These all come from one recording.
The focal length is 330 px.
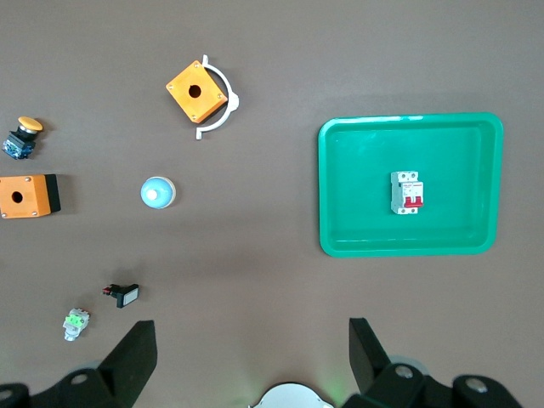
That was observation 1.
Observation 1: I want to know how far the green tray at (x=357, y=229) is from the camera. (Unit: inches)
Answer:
About 25.8 in.
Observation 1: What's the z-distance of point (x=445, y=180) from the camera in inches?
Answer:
About 24.8 in.
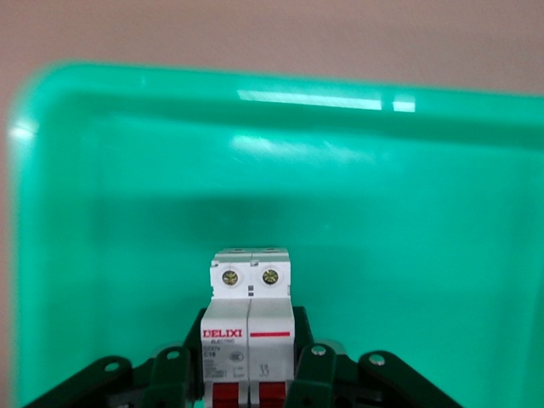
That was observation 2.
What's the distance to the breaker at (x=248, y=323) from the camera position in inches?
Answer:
About 5.0 in.
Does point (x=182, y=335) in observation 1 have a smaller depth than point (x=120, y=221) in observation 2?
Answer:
Nope.
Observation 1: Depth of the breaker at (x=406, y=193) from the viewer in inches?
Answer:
About 22.7 in.
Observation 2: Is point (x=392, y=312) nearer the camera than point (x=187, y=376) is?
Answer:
Nope.
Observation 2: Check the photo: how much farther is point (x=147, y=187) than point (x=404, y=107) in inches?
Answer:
About 1.3 in.
